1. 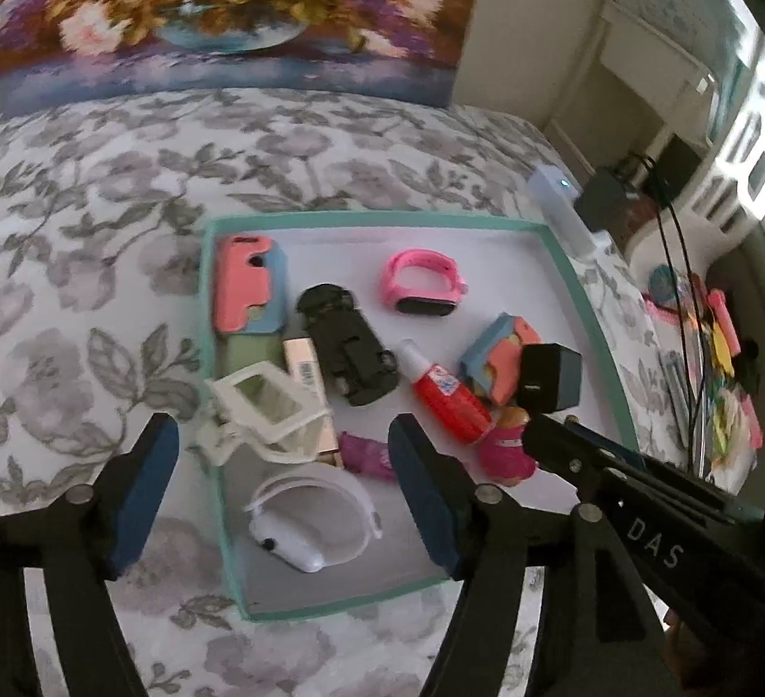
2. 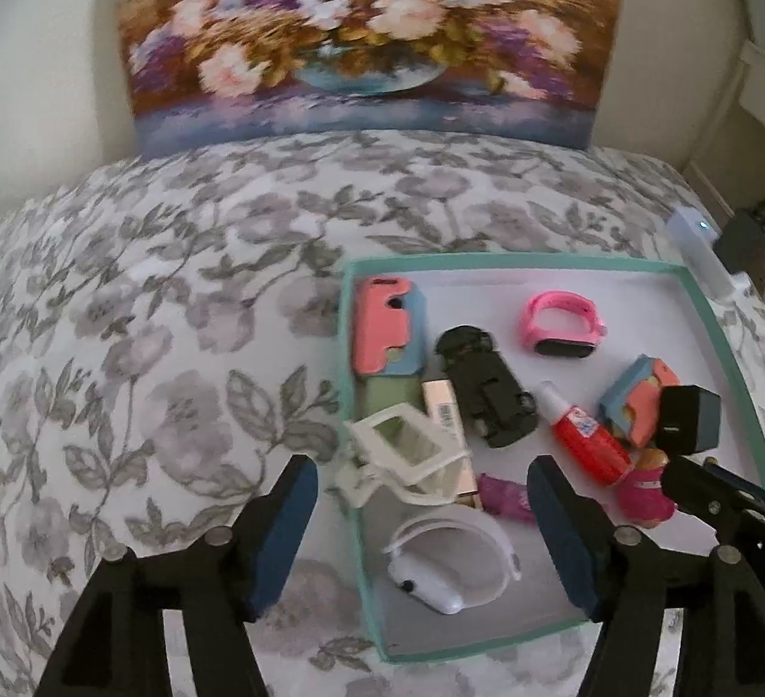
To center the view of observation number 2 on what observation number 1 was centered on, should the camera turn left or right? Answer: right
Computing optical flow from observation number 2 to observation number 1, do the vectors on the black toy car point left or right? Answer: left
